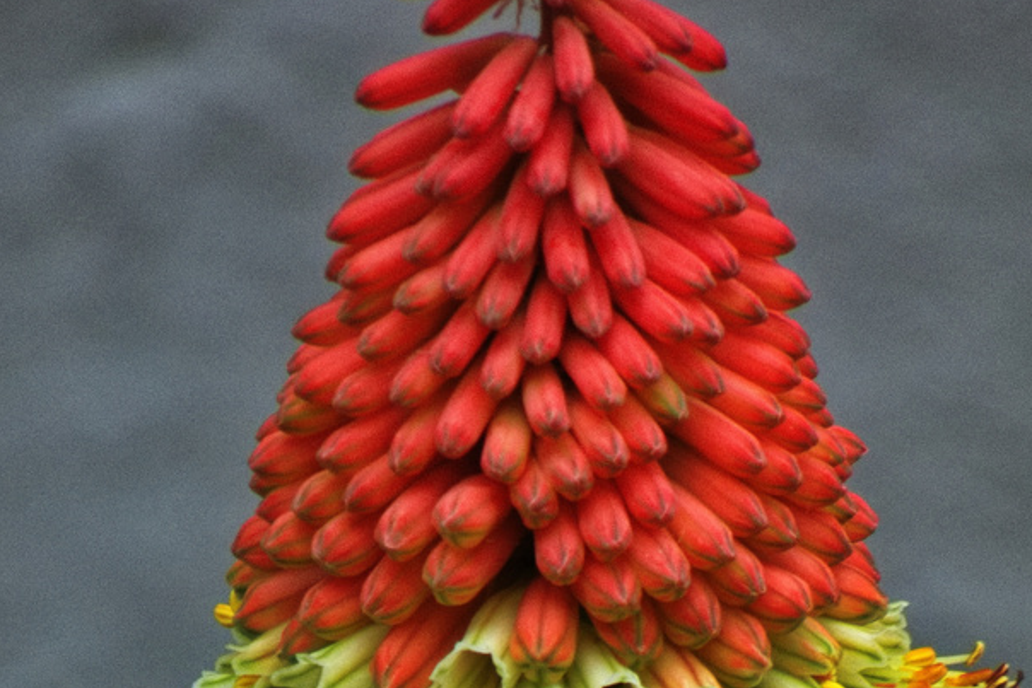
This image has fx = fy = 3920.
How long would a straight line from the red flower bud at (428, 74) to the tapered flower cone at (564, 642) be?
Answer: 2.6 in.
How far away does the red flower bud at (428, 74) sit from the point where this was shot?
Answer: 16.9 in.
What is the Euclidean distance between point (345, 583) and point (716, 335)?
Answer: 2.0 in.
If I'm looking through this camera, how far away is the tapered flower cone at (564, 642)?
Answer: 16.7 in.
